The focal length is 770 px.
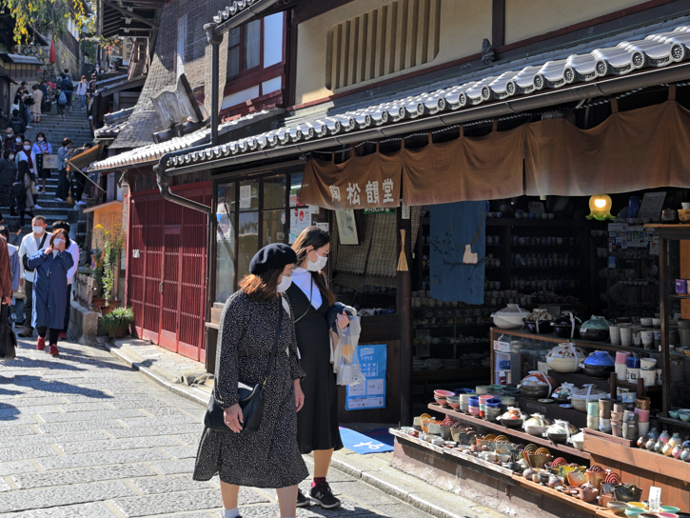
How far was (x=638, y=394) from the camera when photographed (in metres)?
6.50

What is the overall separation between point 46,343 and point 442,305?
28.8 ft

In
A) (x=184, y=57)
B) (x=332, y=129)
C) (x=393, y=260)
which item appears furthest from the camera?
(x=184, y=57)

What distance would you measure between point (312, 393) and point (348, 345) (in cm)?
52

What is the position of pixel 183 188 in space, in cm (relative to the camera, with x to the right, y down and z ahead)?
(-320, -140, 1527)

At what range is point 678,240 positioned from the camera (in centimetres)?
640

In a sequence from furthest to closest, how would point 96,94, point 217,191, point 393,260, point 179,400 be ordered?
1. point 96,94
2. point 217,191
3. point 179,400
4. point 393,260

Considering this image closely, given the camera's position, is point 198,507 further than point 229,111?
No

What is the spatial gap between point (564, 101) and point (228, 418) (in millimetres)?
3168

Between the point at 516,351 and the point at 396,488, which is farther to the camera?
the point at 516,351

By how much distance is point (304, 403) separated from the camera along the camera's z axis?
6.38 meters

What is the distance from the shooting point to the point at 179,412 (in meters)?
10.4

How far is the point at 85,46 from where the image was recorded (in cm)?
6488

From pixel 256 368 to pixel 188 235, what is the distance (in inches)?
400

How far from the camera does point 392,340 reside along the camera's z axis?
31.5 feet

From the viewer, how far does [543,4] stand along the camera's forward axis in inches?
293

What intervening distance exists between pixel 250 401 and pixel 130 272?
14.0 m

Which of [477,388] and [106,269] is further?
[106,269]

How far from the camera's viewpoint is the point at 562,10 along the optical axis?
7191 millimetres

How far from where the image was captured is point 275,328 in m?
5.56

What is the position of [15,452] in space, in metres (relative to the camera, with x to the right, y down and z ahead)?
(-3.36, 1.97, 7.89)

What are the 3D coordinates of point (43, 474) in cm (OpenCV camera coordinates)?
(-281, 201, 721)

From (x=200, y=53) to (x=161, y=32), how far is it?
3.28m
